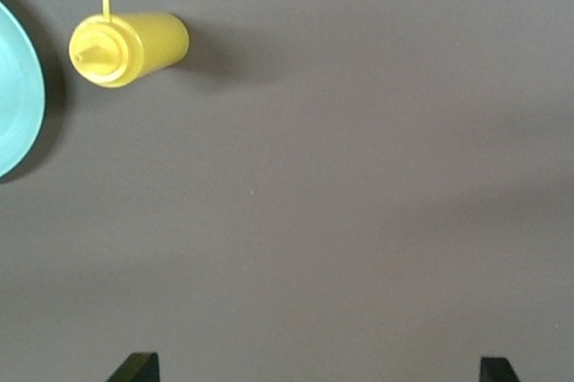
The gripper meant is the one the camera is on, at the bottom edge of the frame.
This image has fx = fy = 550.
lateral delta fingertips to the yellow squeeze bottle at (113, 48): 147 millimeters left
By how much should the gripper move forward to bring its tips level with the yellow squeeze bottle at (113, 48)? 204 millimeters
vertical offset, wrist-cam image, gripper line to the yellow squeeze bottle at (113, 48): 116 millimeters up
